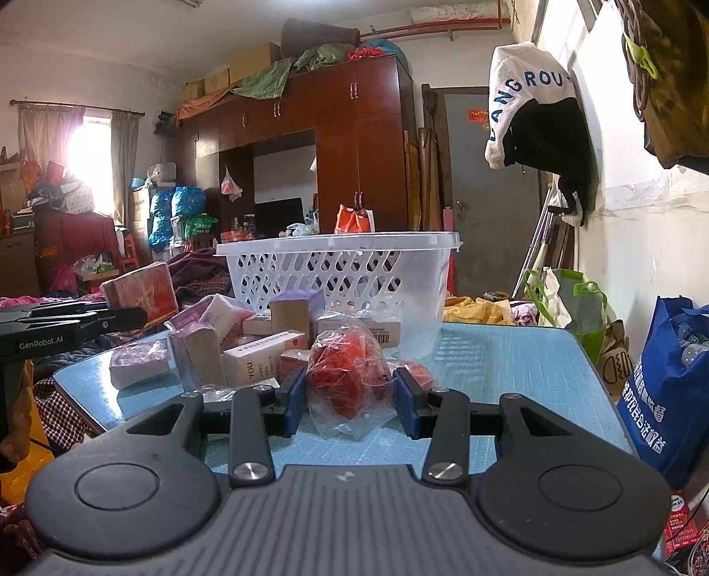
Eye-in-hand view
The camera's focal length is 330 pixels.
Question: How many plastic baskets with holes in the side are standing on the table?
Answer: There is one plastic basket on the table.

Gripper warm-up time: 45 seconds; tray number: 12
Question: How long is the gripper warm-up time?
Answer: 45 seconds.

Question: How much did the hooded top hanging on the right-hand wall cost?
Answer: The photo can't show its price.

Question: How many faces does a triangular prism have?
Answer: Five faces.

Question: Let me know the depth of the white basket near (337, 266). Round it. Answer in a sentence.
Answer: I'd estimate 0.3 m.

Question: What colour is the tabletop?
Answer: Light blue.

